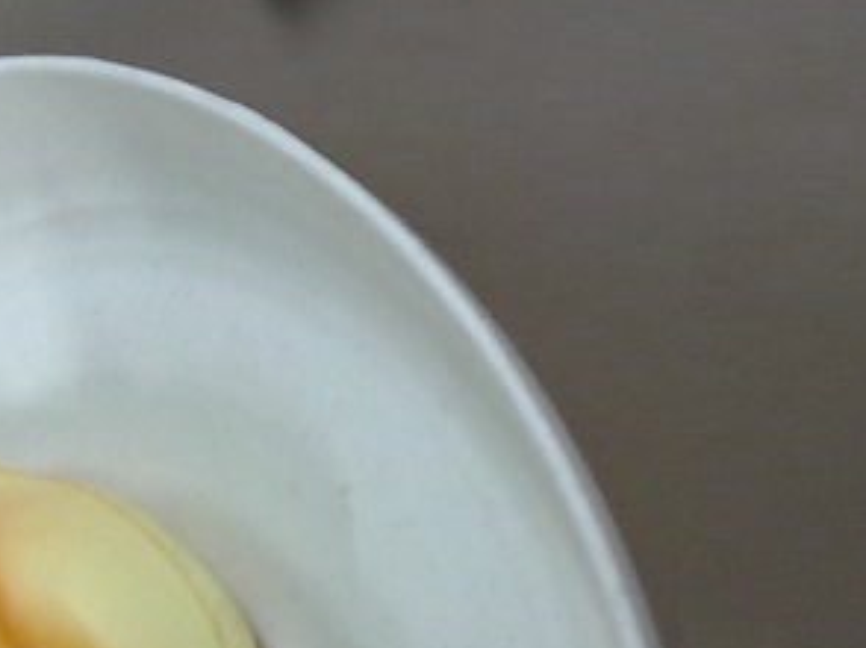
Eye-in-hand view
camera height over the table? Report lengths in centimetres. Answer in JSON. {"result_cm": 20.1}
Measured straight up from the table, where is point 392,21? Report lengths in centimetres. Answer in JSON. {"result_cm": 0.0}
